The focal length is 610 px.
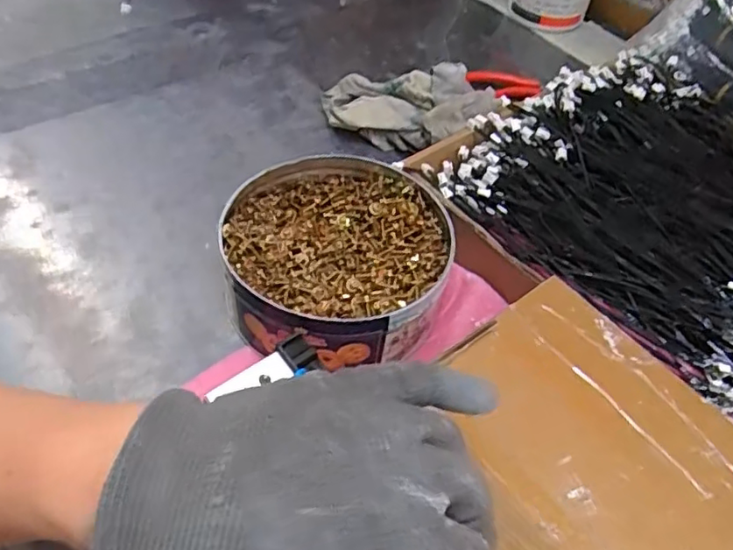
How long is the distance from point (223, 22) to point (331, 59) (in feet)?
0.409

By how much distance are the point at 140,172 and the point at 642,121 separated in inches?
16.19

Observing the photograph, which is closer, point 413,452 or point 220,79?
point 413,452

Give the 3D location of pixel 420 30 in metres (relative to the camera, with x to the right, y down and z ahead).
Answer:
(0.063, -0.286, 0.710)

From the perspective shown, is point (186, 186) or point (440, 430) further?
point (186, 186)

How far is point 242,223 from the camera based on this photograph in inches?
15.61

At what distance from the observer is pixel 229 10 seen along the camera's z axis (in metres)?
0.652

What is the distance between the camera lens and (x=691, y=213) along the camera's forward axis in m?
0.446

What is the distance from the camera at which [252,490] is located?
179mm

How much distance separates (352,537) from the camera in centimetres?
17.2

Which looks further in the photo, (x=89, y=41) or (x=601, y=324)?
(x=89, y=41)

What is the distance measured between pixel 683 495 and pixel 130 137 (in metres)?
0.482

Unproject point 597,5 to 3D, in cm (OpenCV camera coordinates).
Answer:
(26.9, -31.3, 70.6)

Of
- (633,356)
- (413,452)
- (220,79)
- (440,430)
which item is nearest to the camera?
(413,452)

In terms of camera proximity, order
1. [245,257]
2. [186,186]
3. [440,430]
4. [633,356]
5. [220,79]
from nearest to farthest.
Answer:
[440,430], [633,356], [245,257], [186,186], [220,79]

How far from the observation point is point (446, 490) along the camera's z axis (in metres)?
0.196

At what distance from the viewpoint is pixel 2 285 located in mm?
407

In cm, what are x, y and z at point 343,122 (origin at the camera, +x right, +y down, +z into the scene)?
(-2.0, -13.2, 52.6)

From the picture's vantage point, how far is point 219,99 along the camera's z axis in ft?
1.860

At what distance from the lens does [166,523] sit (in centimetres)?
17.7

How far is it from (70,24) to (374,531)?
634 millimetres

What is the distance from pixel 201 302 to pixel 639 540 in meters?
0.292

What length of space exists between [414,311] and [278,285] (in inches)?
3.46
